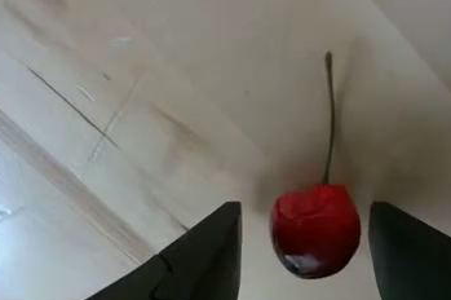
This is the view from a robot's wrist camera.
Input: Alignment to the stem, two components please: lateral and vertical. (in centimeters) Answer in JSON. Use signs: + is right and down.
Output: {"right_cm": 0.3, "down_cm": -4.2}
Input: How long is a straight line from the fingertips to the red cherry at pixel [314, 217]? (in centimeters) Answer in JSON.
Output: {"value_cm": 1.2}
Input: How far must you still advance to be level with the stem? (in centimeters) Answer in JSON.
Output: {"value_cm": 0.8}
